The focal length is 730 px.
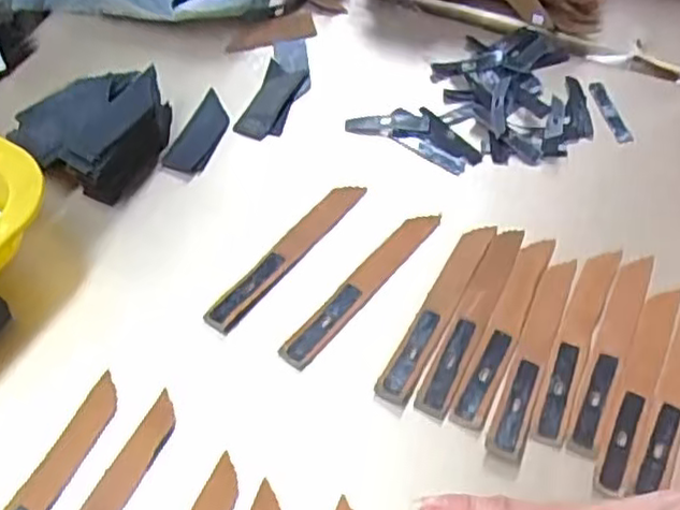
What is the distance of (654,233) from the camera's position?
0.43 m

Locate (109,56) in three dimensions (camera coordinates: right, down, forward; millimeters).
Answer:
(-164, -141, 519)

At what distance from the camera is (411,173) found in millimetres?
450

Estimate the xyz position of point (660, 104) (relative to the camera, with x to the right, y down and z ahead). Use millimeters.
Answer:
(209, -98, 481)

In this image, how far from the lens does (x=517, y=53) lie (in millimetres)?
495

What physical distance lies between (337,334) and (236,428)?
70 millimetres

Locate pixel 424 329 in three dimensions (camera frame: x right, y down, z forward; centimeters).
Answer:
(4.4, 3.9, 38.4)

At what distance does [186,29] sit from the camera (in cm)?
50.7

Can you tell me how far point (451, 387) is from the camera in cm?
36.8

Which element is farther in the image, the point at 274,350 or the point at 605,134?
the point at 605,134

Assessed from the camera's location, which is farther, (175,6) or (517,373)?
(175,6)

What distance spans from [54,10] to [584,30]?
376 millimetres

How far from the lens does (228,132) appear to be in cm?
46.5

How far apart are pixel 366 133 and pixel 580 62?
0.520ft

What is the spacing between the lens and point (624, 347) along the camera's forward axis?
0.38 metres

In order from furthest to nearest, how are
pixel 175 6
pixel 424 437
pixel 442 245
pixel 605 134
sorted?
pixel 175 6, pixel 605 134, pixel 442 245, pixel 424 437

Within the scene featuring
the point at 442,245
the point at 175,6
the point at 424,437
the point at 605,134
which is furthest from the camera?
the point at 175,6

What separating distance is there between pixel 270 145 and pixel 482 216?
141mm

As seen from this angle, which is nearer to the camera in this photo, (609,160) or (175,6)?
(609,160)

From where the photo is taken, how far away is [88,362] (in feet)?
1.22

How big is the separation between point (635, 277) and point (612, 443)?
0.330 feet

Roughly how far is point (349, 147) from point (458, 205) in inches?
3.18

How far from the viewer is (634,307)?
395mm
